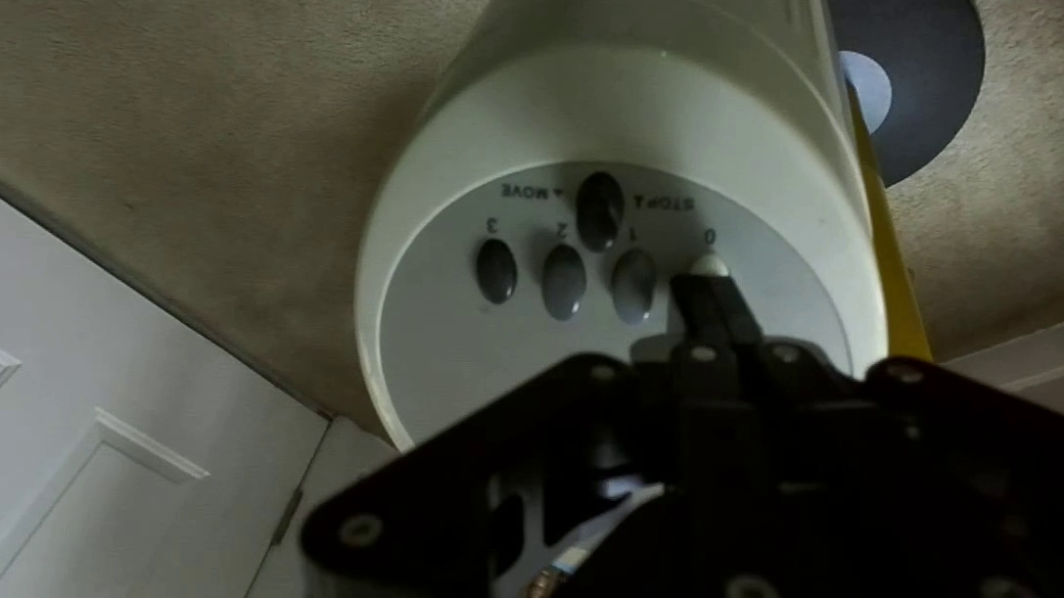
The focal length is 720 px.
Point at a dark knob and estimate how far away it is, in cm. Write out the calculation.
Location: (600, 212)
Edges: (600, 171), (600, 252)
Apparent size = 252 − 171 = 81 px
Actual size ≈ 1.8 cm
Distance = focal length × actual size ÷ apparent size = 720 × 1.8 ÷ 81 = 16.0 cm
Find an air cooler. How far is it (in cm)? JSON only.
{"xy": [613, 105], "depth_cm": 15.8}
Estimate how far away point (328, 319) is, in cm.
134.2
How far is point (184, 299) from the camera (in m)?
1.37
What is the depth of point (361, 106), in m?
1.03
